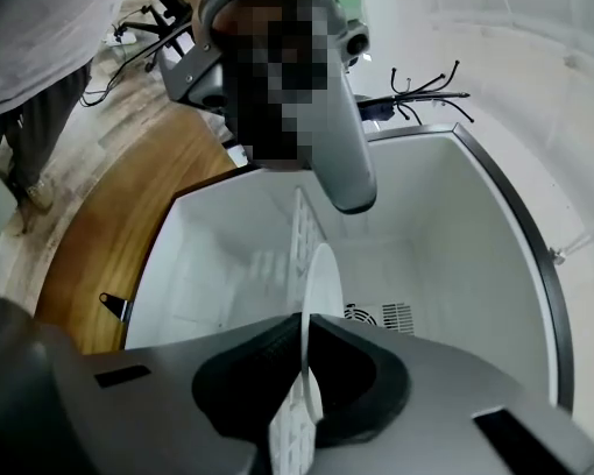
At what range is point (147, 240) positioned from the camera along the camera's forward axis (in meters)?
0.250

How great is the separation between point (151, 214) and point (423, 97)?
1120mm

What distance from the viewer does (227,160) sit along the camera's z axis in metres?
0.482

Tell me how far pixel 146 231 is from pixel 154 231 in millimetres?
15

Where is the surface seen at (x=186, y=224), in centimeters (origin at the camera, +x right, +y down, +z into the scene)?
(-19.9, -2.2, 29.1)

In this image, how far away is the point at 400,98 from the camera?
629mm

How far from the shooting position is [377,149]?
0.205 meters

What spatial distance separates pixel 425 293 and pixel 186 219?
0.446 m

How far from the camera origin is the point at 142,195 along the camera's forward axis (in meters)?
0.246

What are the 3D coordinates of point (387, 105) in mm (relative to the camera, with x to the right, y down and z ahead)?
(426, -623, 646)

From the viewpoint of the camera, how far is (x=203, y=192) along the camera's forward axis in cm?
25.2

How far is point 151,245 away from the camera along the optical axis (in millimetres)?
257

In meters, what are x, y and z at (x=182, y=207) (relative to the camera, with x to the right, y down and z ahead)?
(-0.200, -0.049, 0.275)

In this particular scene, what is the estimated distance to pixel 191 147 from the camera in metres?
0.353

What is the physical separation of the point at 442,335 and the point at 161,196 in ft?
1.727

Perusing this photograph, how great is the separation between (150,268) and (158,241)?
4.3cm

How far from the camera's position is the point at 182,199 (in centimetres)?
26.6
